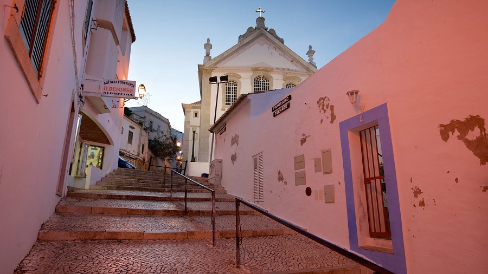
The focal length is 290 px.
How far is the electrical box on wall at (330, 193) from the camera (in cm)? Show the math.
Endpoints: (329, 184), (329, 203)
Real span ~ 33.0 cm
Span in the image = 203 - 184 = 19 px
Depth = focal length * real span / span in the image = 290 * 33.0 / 19 = 503.7 cm
